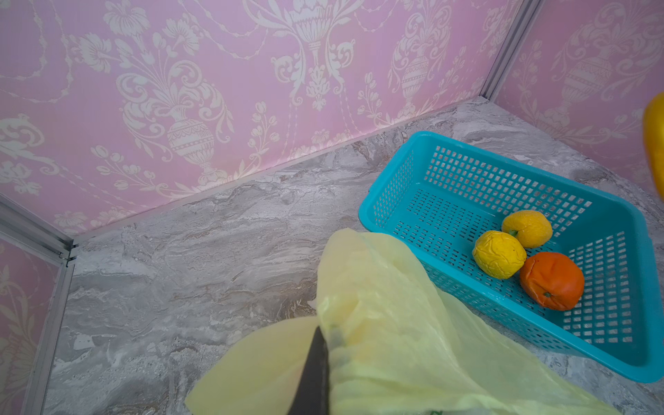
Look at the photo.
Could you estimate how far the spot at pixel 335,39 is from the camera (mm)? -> Roughly 465 millimetres.
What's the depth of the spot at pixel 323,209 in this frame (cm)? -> Roughly 49.7 centimetres.
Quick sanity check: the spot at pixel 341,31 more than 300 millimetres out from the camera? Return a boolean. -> True
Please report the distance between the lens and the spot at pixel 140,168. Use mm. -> Roughly 468 millimetres.
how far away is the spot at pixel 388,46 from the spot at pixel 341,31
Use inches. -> Roughly 5.1 inches.
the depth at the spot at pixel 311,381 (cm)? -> Roughly 6.5 centimetres.
